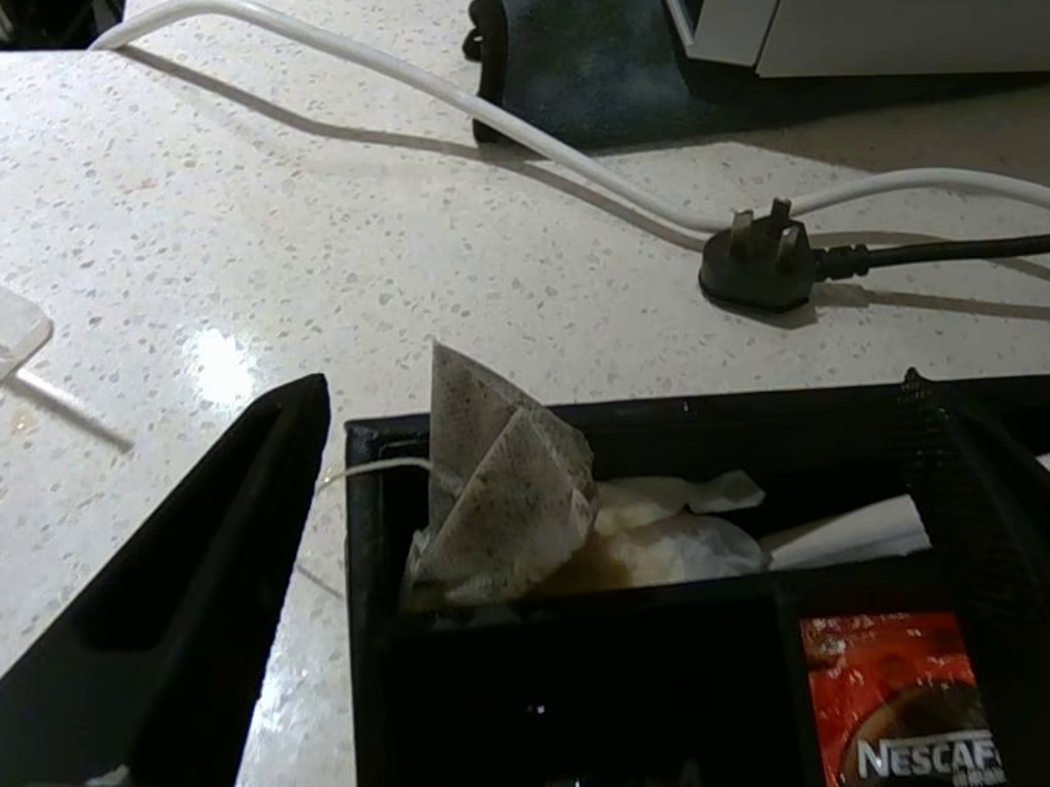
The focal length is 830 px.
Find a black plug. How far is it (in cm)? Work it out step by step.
Position in the image: (759, 272)
Edge pixels: (700, 283), (810, 245)
Size in pixels = √((810 − 700)² + (283 − 245)²) = 116 px
Real size ≈ 3.9 cm
Distance from the camera = focal length × real size / size in pixels = 830 × 3.9 / 116 = 27.9 cm
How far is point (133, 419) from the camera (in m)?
0.25
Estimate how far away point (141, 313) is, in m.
0.27
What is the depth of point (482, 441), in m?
0.14
